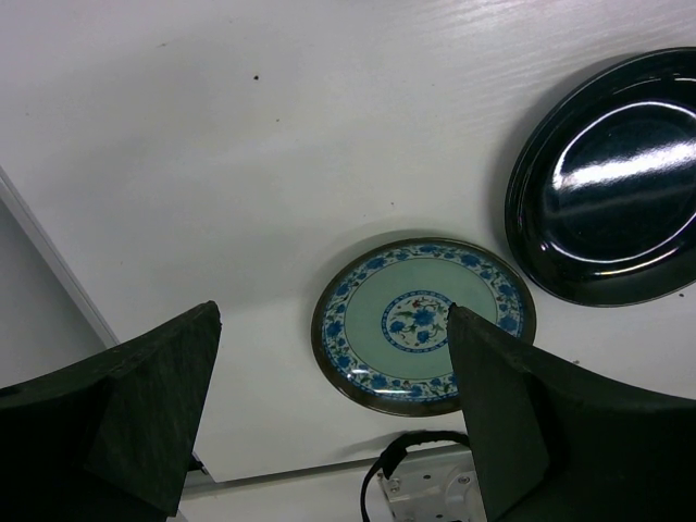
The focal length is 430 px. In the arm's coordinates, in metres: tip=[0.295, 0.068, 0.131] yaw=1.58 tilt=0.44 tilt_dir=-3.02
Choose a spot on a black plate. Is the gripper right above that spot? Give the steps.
Black plate: at (600, 206)
Spot straight below the gripper: (350, 205)
Error right in the image ≈ 0.150 m
Error up in the image ≈ 0.001 m
Image right, in the arm's axes = (cos(yaw), sin(yaw)) = (cos(1.58), sin(1.58)) = (-0.009, 1.000)
Image up, in the arm's axes = (-sin(yaw), cos(yaw)) = (-1.000, -0.009)
Move = error right * image right + error up * image up = 0.150 * (-0.009, 1.000) + 0.001 * (-1.000, -0.009) = (-0.002, 0.150) m
New position = tip + move = (0.295, 0.068) + (-0.002, 0.150) = (0.293, 0.218) m
Distance to move = sqrt((-0.002)^2 + 0.150^2) = 0.150 m
Lined up (within 0.02 m)? 0.150 >= 0.02, so no
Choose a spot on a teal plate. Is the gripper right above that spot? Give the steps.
Teal plate: at (381, 347)
Spot straight below the gripper: (350, 205)
Error right in the image ≈ 0.021 m
Error up in the image ≈ -0.108 m
Image right, in the arm's axes = (cos(yaw), sin(yaw)) = (cos(1.58), sin(1.58)) = (-0.009, 1.000)
Image up, in the arm's axes = (-sin(yaw), cos(yaw)) = (-1.000, -0.009)
Move = error right * image right + error up * image up = 0.021 * (-0.009, 1.000) + (-0.108) * (-1.000, -0.009) = (0.108, 0.022) m
New position = tip + move = (0.295, 0.068) + (0.108, 0.022) = (0.403, 0.090) m
Distance to move = sqrt(0.108^2 + 0.022^2) = 0.110 m
Lined up (within 0.02 m)? 0.110 >= 0.02, so no
